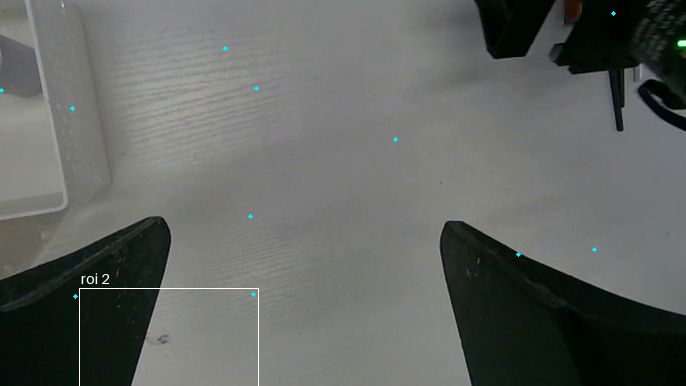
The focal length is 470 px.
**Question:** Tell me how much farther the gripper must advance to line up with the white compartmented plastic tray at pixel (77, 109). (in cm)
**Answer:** Roughly 10 cm

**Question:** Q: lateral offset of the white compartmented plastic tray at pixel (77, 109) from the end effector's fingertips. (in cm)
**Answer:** Left by 13 cm

